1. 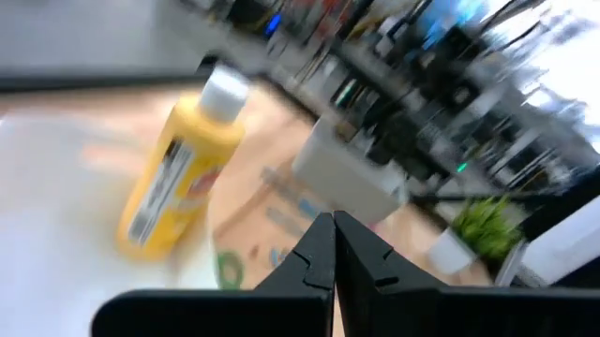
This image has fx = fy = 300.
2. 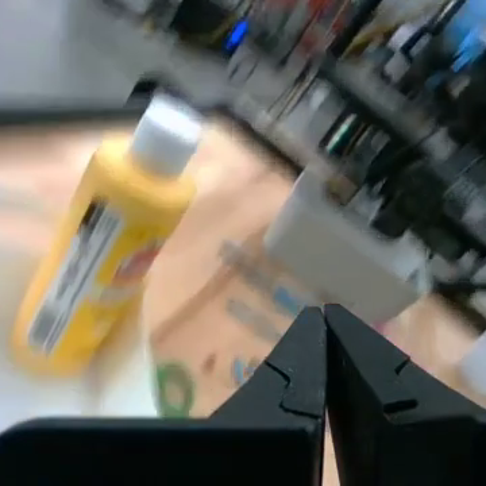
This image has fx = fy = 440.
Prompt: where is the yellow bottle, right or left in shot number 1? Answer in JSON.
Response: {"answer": "left"}

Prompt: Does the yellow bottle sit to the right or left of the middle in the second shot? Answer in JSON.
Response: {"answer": "left"}

